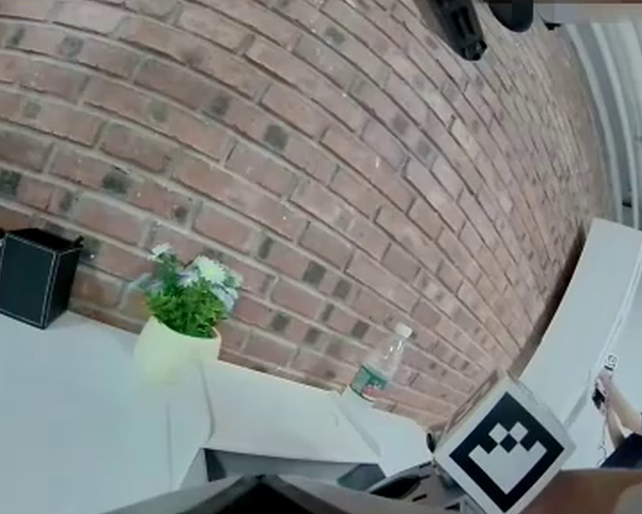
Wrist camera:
- Which is the far one, the surface at (220, 177) or the surface at (113, 493)?
- the surface at (220, 177)
- Is the surface at (277, 491) more remote from the camera than the surface at (423, 329)? Write 1 for yes and 0 for no.
- 0
- Find the distance between the surface at (353, 286) and the camera. Write numbers in words.
- fifty-nine centimetres
- what depth is the surface at (302, 97) at
Write numbers in words.
- forty-seven centimetres
